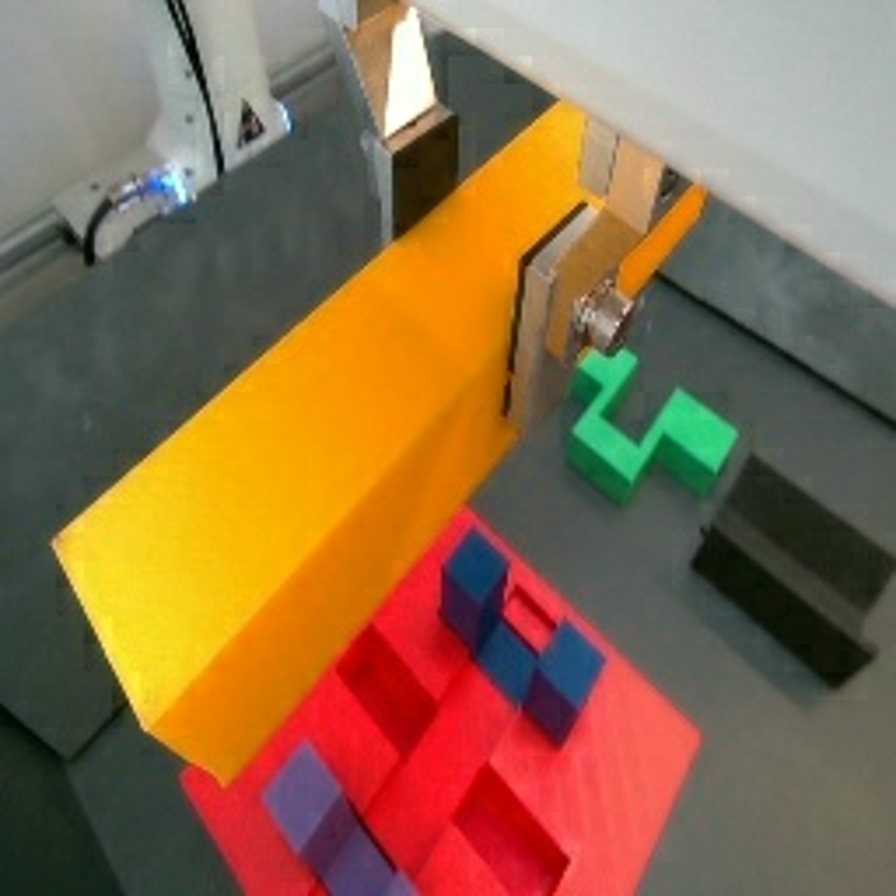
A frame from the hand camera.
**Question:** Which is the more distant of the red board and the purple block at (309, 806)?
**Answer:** red board

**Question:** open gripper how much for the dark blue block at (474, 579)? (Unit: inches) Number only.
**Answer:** 1.9

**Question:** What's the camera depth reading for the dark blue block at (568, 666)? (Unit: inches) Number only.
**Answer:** 12.0

